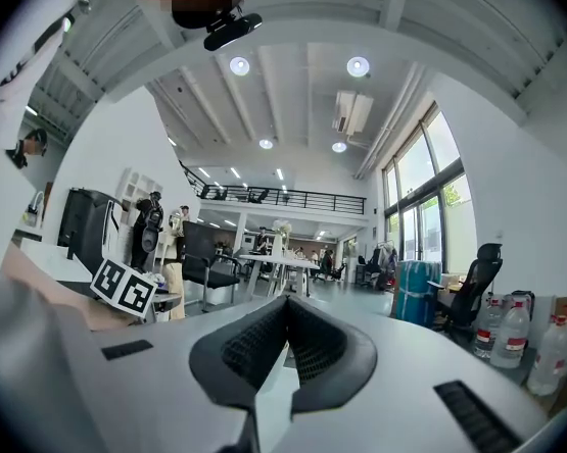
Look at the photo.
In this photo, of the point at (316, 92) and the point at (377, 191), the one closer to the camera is the point at (316, 92).
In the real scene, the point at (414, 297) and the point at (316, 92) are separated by 5.5 meters, point to point.
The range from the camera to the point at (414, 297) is 1.5 meters.
